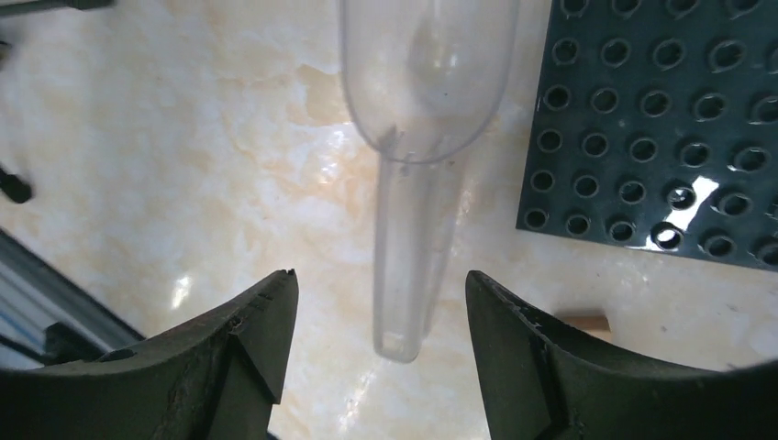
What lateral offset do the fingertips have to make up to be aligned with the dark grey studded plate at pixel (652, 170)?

I'd say 10.3 cm right.

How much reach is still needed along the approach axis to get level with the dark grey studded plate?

Around 2.9 cm to go.

